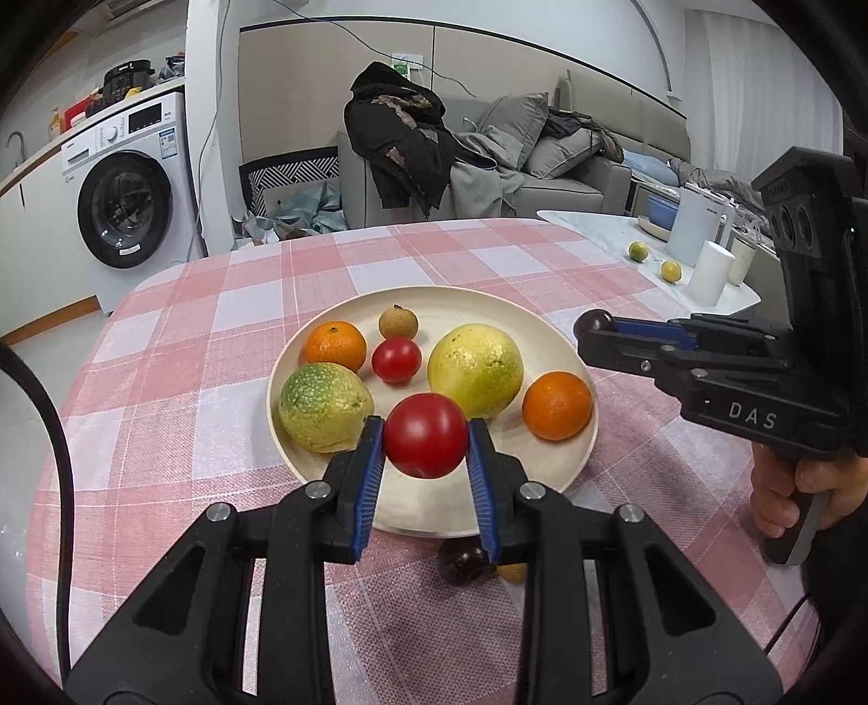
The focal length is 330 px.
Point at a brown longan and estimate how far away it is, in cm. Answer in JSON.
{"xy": [399, 322], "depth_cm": 23.4}
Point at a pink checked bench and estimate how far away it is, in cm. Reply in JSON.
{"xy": [163, 379], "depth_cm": 20.4}
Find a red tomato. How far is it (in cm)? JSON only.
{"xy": [426, 434], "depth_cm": 10.6}
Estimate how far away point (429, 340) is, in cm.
24.8
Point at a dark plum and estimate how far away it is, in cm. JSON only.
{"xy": [463, 562], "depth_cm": 11.6}
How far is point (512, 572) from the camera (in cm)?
11.7
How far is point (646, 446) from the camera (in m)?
0.179
